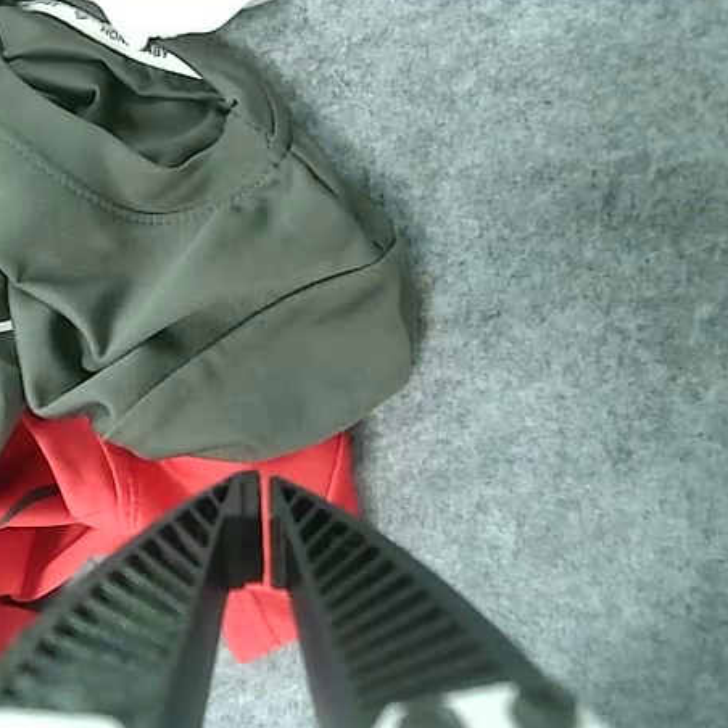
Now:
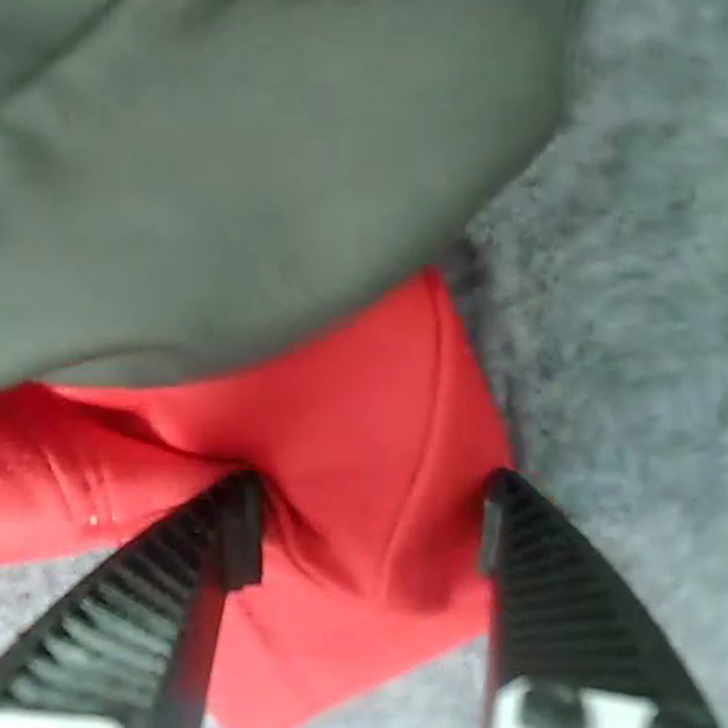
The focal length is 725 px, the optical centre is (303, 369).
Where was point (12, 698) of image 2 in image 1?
on the gripper
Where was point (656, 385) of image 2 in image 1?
[461, 491]
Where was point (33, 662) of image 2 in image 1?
on the gripper
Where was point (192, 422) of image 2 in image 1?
hidden
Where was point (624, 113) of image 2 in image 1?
[454, 372]
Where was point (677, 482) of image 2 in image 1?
[468, 537]
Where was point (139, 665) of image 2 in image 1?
moved
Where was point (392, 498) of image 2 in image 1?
hidden
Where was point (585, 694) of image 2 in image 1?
on the gripper
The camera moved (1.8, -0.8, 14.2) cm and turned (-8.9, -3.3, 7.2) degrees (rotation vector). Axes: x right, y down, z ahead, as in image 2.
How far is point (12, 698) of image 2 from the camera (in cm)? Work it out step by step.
In image 1: it moves with the camera, so can't triangulate
Depth by eye: about 8.0 cm
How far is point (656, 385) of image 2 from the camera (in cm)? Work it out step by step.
In image 1: (461, 491)
Lens distortion: small
With the camera's turn undone = (461, 491) rotated by (8.9, 3.3, -7.2) degrees = (510, 355)
Shift in x = 510 - 656 = -146 px
Pixels from centre = 510 - 303 = 207 px
Depth = (focal length * move right - pixels from centre * move ahead) / shift = (725 * 1.8 - 207 * 14.2) / (-146) = (1305 - 2939.4) / (-146) = -1634.4 / (-146) = 11.2 cm
